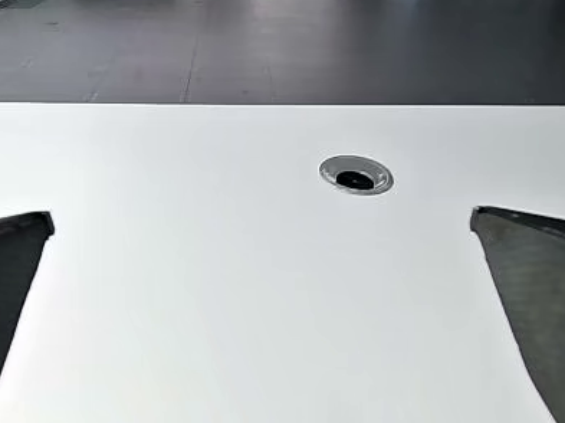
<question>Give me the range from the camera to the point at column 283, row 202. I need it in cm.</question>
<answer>roughly 34.8 cm</answer>
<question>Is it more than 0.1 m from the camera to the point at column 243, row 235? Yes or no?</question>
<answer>yes</answer>
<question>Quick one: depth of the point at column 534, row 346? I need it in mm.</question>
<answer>roughly 77 mm</answer>
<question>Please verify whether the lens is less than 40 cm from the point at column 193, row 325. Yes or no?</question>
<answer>yes</answer>
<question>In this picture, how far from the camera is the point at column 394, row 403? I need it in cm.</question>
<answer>roughly 20.7 cm</answer>
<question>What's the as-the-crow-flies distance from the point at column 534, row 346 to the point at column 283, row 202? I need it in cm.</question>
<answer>roughly 27.7 cm</answer>
